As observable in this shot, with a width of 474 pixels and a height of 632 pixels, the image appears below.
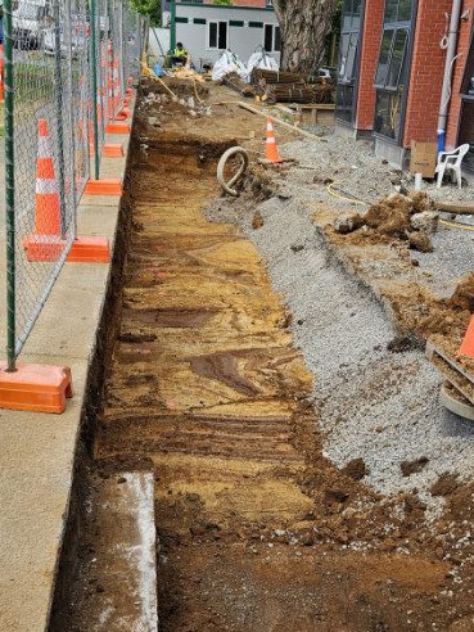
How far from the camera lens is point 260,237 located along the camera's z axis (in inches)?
415

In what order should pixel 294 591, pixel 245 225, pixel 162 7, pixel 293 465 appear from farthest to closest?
pixel 162 7 → pixel 245 225 → pixel 293 465 → pixel 294 591

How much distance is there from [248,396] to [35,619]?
3729 mm

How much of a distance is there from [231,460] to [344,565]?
1.45 metres

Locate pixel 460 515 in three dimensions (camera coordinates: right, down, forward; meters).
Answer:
(1.13, 1.01, 3.84)

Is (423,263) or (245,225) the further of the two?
(245,225)

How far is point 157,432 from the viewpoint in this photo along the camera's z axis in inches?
208

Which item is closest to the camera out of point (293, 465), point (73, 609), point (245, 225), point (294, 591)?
point (73, 609)

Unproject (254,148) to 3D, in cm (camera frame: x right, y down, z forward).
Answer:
(37, -340, 1567)

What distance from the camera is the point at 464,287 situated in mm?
6034

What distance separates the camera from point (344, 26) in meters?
18.0

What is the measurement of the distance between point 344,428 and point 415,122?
899 cm

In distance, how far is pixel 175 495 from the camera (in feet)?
14.8

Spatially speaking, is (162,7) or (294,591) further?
(162,7)

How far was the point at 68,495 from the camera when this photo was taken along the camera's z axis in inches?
117

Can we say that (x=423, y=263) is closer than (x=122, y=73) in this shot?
Yes

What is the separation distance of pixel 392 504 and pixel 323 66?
32.1 meters

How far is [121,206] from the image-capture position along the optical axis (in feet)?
28.9

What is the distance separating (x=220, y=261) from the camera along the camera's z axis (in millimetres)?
9764

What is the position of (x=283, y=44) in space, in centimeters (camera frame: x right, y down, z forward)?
(166, -968, 2759)

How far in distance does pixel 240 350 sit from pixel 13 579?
14.9 feet

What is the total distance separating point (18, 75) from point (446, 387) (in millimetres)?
3346

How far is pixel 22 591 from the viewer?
2.44 meters
